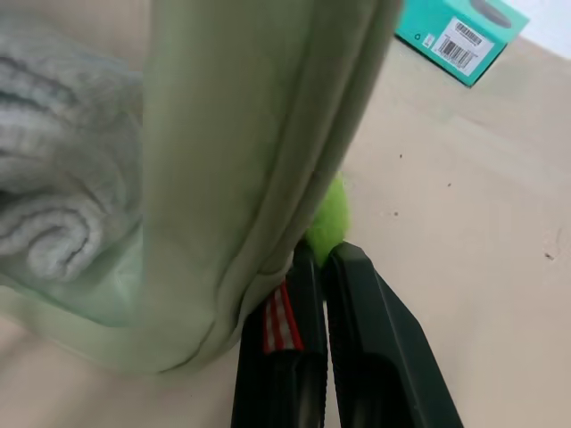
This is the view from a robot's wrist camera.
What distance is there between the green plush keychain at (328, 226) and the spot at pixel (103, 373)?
Close to 0.085 meters.
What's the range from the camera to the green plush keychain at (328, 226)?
It's 0.084 meters away.
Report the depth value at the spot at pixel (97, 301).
It's about 0.105 meters away.
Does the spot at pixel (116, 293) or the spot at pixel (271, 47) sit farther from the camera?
The spot at pixel (116, 293) is deeper.
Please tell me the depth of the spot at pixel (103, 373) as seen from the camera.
0.108 meters or so.
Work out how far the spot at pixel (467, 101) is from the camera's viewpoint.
Around 0.326 meters.
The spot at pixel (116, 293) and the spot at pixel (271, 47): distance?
I'd say 0.089 meters.
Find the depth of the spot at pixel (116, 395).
0.106 meters from the camera.
